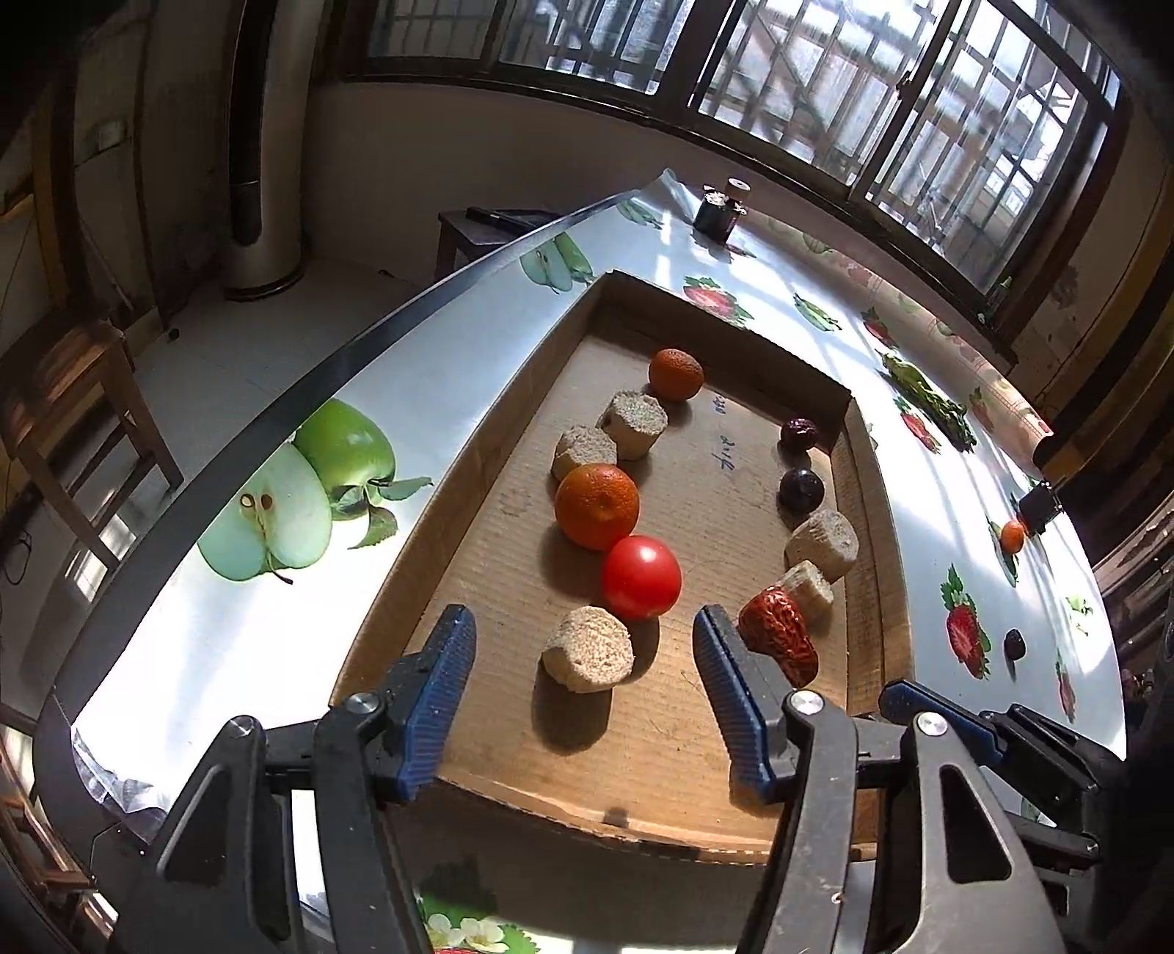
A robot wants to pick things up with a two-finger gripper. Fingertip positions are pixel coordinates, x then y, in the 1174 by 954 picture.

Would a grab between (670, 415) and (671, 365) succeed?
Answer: Yes

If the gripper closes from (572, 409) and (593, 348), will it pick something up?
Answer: No

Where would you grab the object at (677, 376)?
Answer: [[628, 371], [708, 401]]

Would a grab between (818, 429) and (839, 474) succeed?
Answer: No

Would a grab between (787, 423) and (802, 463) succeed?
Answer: Yes

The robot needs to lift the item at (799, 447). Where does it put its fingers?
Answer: [[782, 418], [805, 467]]

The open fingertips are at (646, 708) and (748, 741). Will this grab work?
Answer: No

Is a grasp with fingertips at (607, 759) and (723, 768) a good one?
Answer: No

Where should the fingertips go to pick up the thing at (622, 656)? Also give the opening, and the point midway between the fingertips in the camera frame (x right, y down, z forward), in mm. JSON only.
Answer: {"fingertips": [[534, 608], [632, 709]], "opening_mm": 50, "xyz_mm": [-1, 57, 150]}

